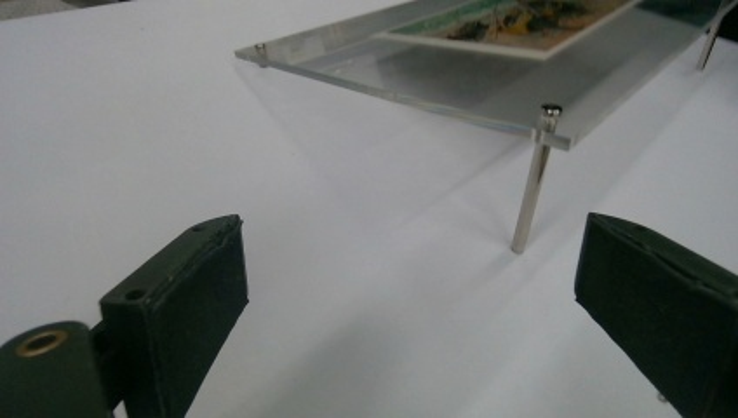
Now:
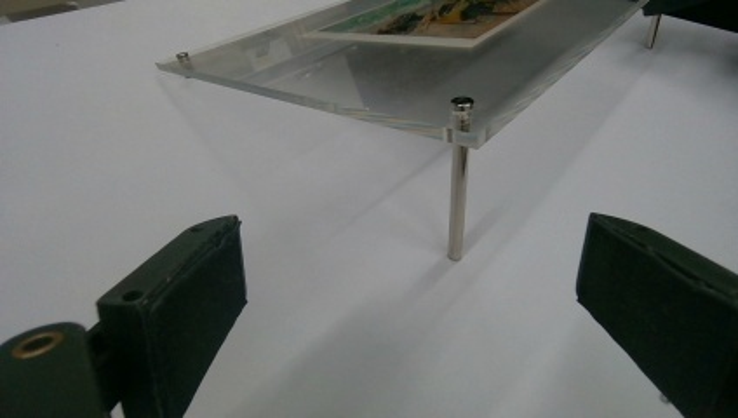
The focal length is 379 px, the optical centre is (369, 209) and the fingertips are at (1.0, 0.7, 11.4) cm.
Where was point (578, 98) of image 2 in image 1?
[631, 113]
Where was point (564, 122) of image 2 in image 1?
[619, 135]
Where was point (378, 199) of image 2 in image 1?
[446, 192]
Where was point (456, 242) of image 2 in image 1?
[522, 236]
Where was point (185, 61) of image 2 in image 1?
[262, 52]
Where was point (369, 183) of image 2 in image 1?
[438, 177]
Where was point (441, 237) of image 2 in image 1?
[505, 231]
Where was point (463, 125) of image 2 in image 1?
[549, 130]
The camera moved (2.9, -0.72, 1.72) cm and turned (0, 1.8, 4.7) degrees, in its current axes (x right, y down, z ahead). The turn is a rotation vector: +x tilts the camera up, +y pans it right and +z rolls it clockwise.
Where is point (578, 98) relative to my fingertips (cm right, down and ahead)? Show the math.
Same point in image 1: (631, 113)
Lens distortion: small
Without the rotation = (631, 113) rotated by (0, -1.8, -4.7) degrees = (605, 95)
Parallax in x = 605 - 578 = 27 px
Pixels from centre = 605 - 369 = 236 px
Depth = (focal length × move right - pixels from centre × move ahead) / parallax = (379 × 2.9 - 236 × 1.72) / 27 = (1099.1 - 405.92) / 27 = 693.18 / 27 = 25.7 cm
Right of the camera = (x - centre x) × depth / focal length = (578 - 369) × 25.7 / 379 = 14.2 cm
Down from the camera = (y - centre y) × depth / focal length = (98 - 209) × 25.7 / 379 = -7.5 cm
Offset = (right, down, depth) - fingertips = (14.2, -7.5, 25.7) - (1.0, 0.7, 11.4) = (13.2, -8.2, 14.3) cm
Would the fingertips close on that exact spot? no
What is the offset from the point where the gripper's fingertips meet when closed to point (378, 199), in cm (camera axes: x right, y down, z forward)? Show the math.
Same point in image 1: (446, 192)
Lens distortion: small
Without the rotation = (446, 192) rotated by (0, -1.8, -4.7) degrees = (432, 186)
Parallax in x = 432 - 378 = 54 px
Pixels from centre = 432 - 369 = 63 px
Depth = (focal length × move right - pixels from centre × move ahead) / parallax = (379 × 2.9 - 63 × 1.72) / 54 = (1099.1 - 108.36) / 54 = 990.74 / 54 = 18.3 cm
Right of the camera = (x - centre x) × depth / focal length = (378 - 369) × 18.3 / 379 = 0.4 cm
Down from the camera = (y - centre y) × depth / focal length = (199 - 209) × 18.3 / 379 = -0.5 cm
Offset = (right, down, depth) - fingertips = (0.4, -0.5, 18.3) - (1.0, 0.7, 11.4) = (-0.6, -1.2, 6.9) cm
Would the fingertips close on that exact spot? no
